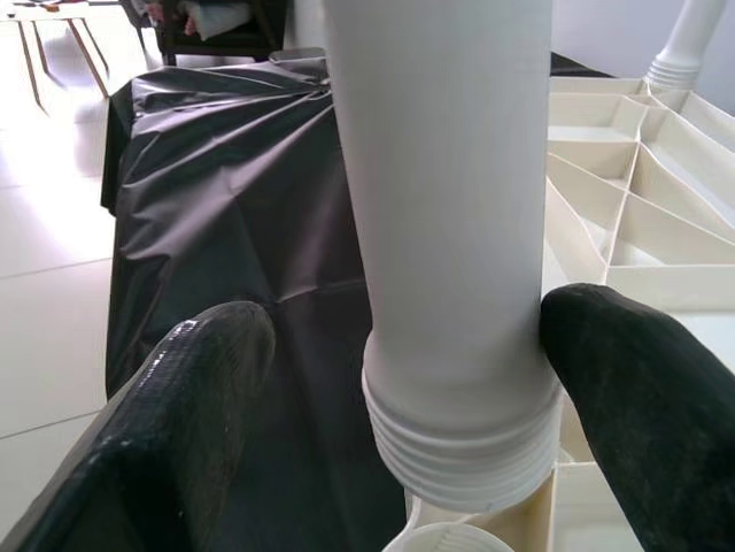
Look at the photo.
pixel x=384, y=449 depth value (metres) = 0.104
pixel x=479, y=31 camera depth (metres) = 0.067
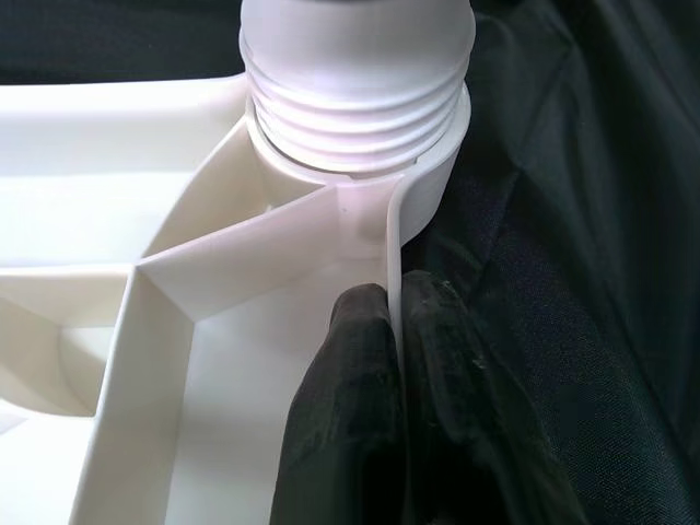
pixel x=89, y=369 depth value (metres) = 0.139
pixel x=278, y=33 camera depth (metres) = 0.090
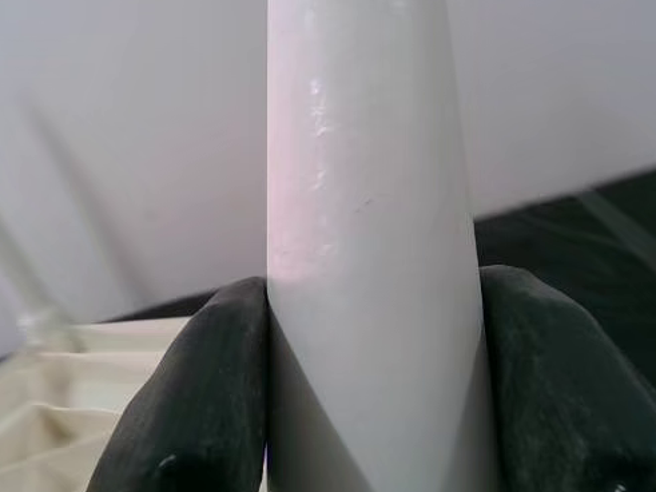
pixel x=122, y=444 depth value (metres) = 0.060
pixel x=345, y=165 camera depth (metres) = 0.078
